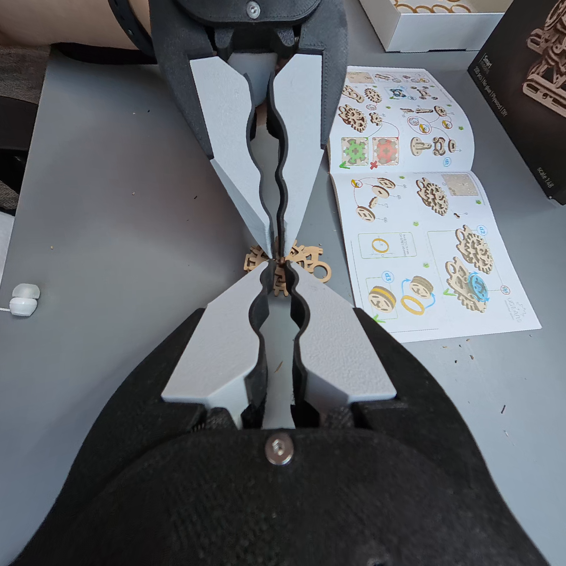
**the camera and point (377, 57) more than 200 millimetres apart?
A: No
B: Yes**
B

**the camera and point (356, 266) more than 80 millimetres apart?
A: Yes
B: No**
A

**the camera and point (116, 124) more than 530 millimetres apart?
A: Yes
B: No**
B

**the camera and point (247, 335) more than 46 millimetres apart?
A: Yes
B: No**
A

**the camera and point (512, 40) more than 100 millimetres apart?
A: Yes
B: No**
A

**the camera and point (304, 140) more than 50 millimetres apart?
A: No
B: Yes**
B

